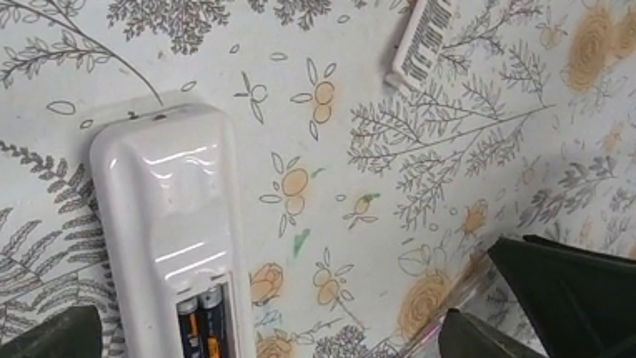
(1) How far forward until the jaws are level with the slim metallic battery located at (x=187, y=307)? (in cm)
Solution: 4.6
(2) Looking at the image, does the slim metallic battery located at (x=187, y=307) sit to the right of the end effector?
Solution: nope
